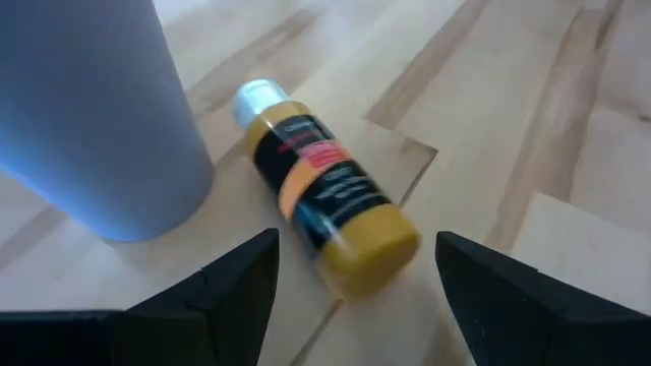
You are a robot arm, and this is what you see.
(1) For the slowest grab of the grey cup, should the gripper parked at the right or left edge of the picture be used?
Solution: Right.
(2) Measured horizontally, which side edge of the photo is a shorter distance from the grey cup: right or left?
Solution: Left.
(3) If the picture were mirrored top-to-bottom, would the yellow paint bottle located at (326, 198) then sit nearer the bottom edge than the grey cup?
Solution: No.
